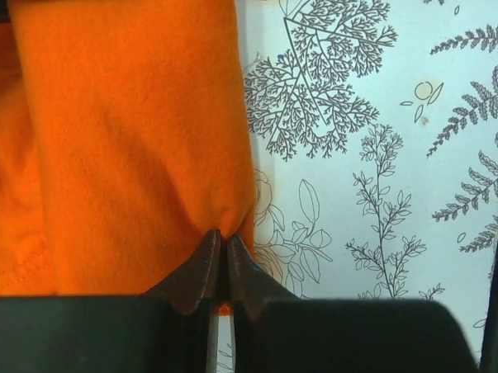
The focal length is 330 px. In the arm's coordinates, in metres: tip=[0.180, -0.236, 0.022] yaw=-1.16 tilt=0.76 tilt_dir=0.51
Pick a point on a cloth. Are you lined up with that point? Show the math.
Cloth: at (110, 144)
Going straight down, the gripper lands at: (226, 236)
Offset right in the picture ≈ -0.041 m
Offset up in the picture ≈ 0.042 m
Picture right, in the arm's axes = (cos(yaw), sin(yaw)) = (cos(-1.16), sin(-1.16)) = (0.399, -0.917)
Picture up, in the arm's axes = (-sin(yaw), cos(yaw)) = (0.917, 0.399)
Move = offset right · picture right + offset up · picture up = -0.041 · (0.399, -0.917) + 0.042 · (0.917, 0.399) = (0.022, 0.054) m
Goal = tip + move = (0.180, -0.236) + (0.022, 0.054) = (0.202, -0.182) m
Length of the move = √(0.022² + 0.054²) = 0.058 m
Lined up (within 0.02 m)? 0.058 ≥ 0.02, so no
